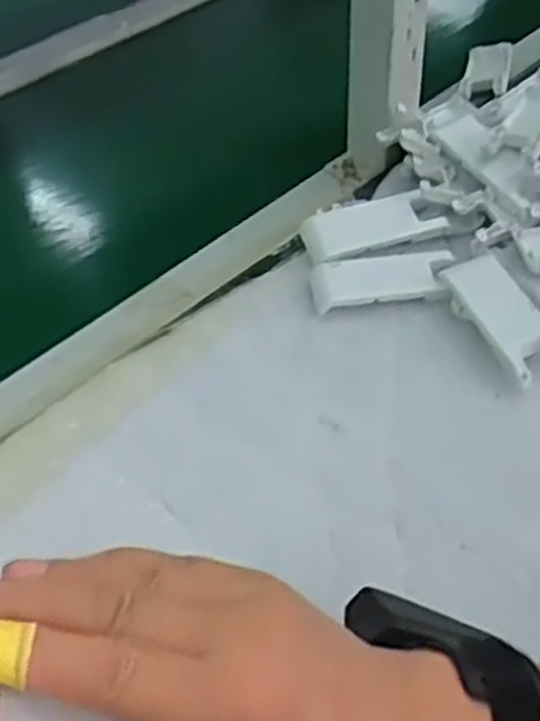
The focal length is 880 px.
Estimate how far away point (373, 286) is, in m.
0.591
